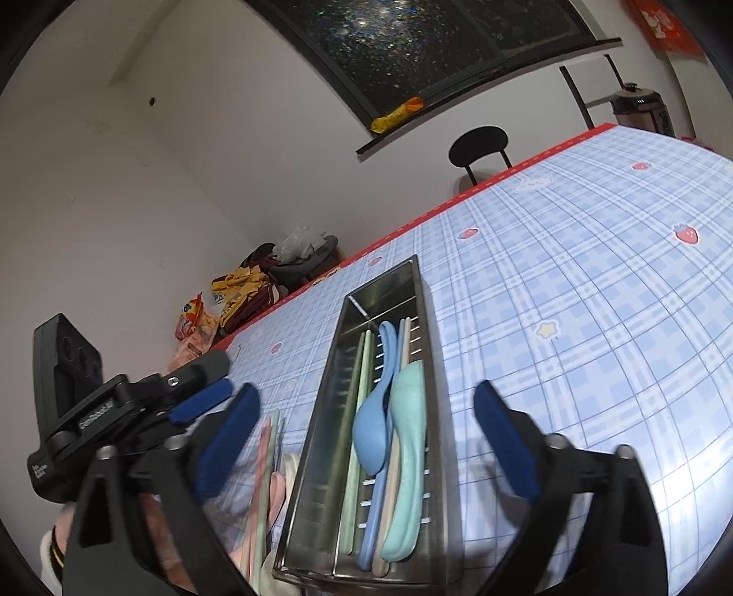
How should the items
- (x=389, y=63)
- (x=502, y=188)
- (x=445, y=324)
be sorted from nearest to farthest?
(x=445, y=324) → (x=502, y=188) → (x=389, y=63)

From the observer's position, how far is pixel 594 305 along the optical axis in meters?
0.14

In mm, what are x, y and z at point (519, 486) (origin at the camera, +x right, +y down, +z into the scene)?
(47, 55, 63)

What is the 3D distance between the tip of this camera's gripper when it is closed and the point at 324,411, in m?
0.08

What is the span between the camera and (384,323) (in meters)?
0.27

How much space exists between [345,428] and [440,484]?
4.42 inches

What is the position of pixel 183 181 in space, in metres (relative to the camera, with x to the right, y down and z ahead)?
(-0.948, -0.646, 1.151)

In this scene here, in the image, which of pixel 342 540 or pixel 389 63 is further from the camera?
pixel 389 63

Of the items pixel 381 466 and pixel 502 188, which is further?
pixel 502 188

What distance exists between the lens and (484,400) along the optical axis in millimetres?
97

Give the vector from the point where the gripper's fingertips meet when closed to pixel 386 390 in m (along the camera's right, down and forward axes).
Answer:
(0.015, 0.026, 0.071)

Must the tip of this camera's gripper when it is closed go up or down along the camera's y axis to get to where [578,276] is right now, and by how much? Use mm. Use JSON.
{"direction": "up", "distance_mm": 59}

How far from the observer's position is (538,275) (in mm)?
206

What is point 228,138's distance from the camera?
1115 millimetres

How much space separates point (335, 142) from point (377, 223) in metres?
0.42

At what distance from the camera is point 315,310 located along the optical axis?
19.06 inches

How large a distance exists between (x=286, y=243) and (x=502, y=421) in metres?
1.19

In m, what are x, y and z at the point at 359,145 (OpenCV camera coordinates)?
(-0.022, -0.691, 1.083)

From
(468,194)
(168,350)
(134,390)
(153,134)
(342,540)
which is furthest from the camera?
(153,134)

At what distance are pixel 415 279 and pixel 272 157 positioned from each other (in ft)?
4.05

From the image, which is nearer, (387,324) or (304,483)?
(304,483)

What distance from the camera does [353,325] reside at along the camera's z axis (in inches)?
11.53

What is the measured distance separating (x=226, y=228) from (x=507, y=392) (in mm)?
1495

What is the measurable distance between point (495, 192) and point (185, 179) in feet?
4.86

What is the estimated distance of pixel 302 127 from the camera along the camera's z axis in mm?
1065

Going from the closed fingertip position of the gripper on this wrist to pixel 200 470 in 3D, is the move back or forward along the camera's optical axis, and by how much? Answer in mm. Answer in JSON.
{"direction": "back", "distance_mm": 68}

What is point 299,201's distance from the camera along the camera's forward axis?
126.8 centimetres
